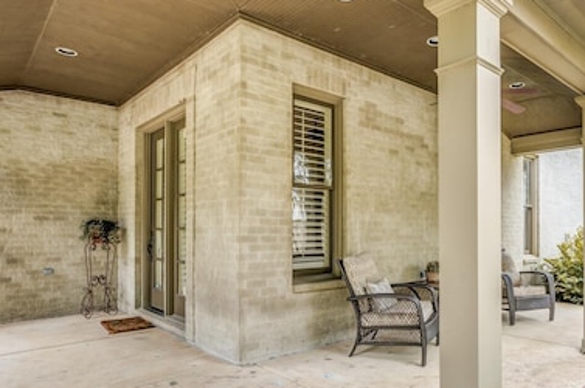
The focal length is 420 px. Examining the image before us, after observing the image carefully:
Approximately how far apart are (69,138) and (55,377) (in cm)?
391

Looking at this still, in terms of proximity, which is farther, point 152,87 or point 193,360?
point 152,87

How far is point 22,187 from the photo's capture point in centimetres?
648

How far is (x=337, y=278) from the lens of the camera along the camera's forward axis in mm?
4741

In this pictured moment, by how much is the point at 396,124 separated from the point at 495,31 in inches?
117

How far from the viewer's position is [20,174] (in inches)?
255

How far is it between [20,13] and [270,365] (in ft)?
12.5

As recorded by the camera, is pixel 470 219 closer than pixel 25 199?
Yes

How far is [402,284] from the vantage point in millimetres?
4747

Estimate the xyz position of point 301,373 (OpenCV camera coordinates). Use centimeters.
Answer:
(10, 156, 365)

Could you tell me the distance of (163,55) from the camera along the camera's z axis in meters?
5.16

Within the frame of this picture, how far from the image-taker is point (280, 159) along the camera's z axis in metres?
4.34

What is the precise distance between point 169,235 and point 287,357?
243 cm

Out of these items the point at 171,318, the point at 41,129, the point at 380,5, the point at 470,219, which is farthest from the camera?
the point at 41,129

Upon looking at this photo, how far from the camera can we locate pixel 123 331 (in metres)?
5.47

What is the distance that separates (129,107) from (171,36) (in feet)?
7.92

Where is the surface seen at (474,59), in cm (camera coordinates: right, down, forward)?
(101, -75, 226)

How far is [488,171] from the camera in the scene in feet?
7.42

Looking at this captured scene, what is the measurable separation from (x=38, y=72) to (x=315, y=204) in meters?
3.75

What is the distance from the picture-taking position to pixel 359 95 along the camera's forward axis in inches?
198

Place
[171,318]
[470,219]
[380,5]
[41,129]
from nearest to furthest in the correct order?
1. [470,219]
2. [380,5]
3. [171,318]
4. [41,129]

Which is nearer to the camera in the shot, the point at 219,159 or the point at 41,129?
the point at 219,159

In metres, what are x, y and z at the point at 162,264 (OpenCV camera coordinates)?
(-1.66, 0.95, 6.01)
